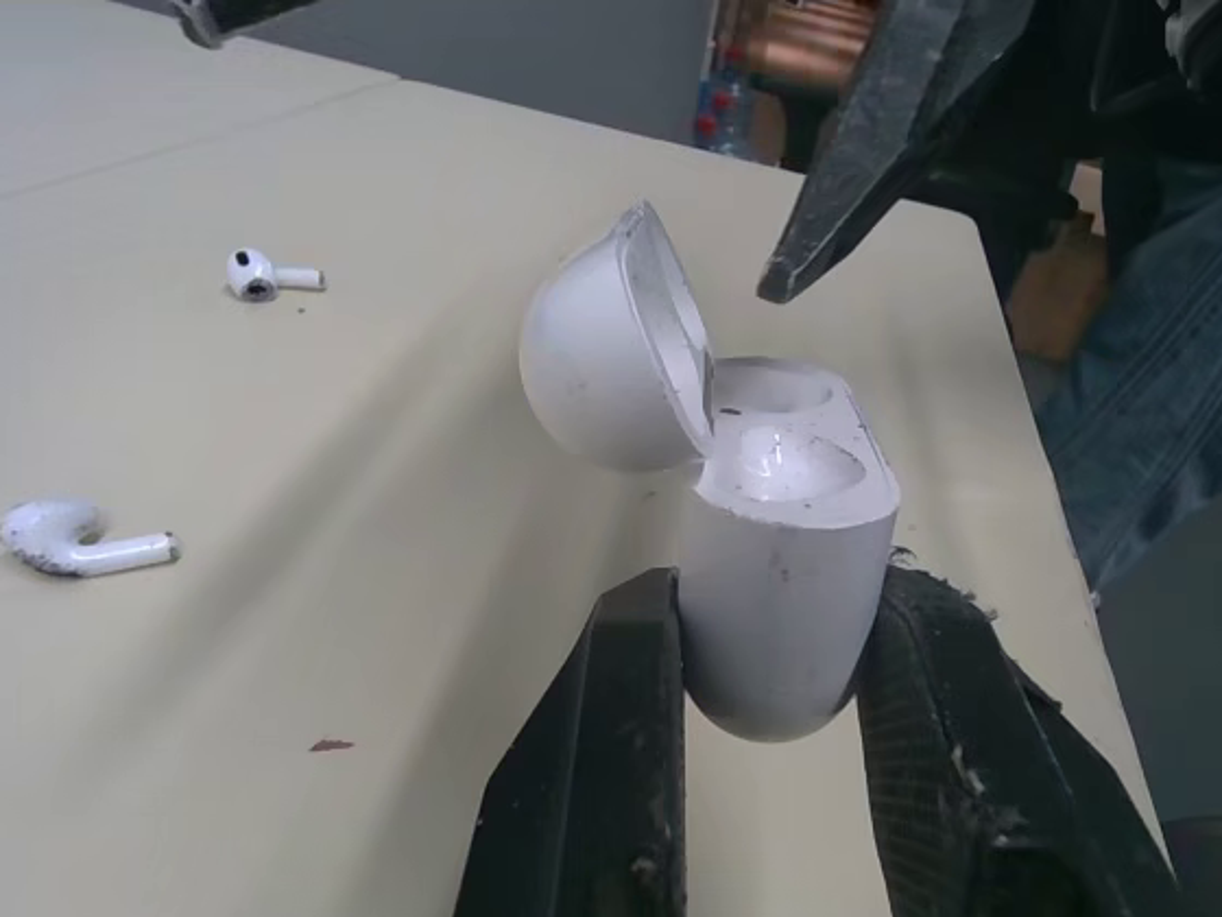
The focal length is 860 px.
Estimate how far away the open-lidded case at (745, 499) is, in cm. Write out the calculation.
Actual span ≈ 4.8 cm
Edges: (602, 239), (848, 685)
Span in pixels = √((848 - 602)² + (685 - 239)²) = 509 px
Depth = focal length × actual span / span in pixels = 860 × 4.8 / 509 = 8.1 cm
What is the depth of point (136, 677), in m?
0.163
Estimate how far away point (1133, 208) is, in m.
0.802
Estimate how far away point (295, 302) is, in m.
0.296
